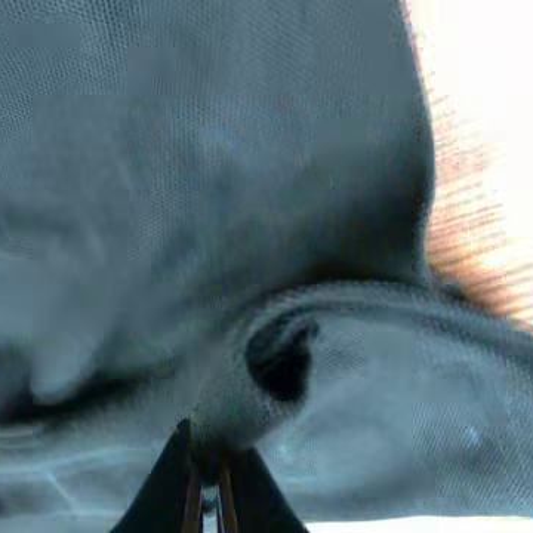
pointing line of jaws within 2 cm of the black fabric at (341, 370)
No.
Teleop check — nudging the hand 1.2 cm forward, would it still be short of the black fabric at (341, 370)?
Yes.
